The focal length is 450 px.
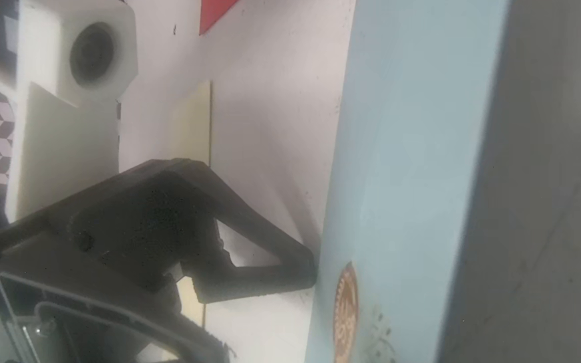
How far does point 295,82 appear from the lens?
194 millimetres

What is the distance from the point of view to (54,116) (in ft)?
0.526

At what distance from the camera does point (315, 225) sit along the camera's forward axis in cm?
17.5

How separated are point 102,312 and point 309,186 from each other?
3.47 inches

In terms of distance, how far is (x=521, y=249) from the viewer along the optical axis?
0.103m

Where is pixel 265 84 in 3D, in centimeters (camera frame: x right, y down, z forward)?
(-1.2, -4.4, 22.1)

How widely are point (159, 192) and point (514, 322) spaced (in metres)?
0.143

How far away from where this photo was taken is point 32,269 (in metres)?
0.138

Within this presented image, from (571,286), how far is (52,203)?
0.170 meters

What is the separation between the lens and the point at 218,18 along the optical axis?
28.2 cm

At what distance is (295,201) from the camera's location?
0.190 metres

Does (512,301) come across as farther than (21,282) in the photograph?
No

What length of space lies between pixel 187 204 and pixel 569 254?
0.143 meters

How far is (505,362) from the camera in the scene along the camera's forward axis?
105 mm

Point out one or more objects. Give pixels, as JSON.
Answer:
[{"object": "envelope", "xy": [422, 128]}, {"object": "seal", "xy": [347, 322]}]

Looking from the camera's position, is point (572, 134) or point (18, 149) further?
point (18, 149)

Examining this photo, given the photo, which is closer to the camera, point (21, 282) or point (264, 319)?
point (21, 282)

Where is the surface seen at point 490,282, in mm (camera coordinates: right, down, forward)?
(48, 23, 109)
